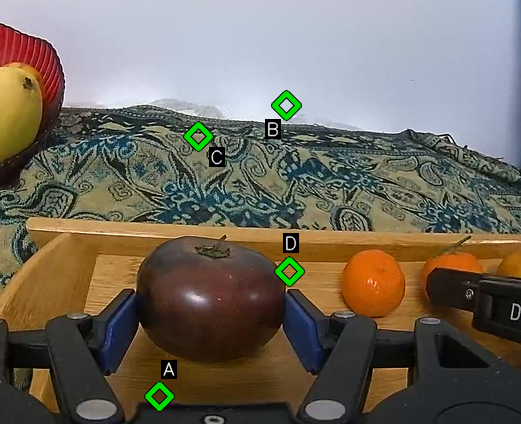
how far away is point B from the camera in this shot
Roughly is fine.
529 mm
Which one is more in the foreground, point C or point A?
point A
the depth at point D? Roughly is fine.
226 mm
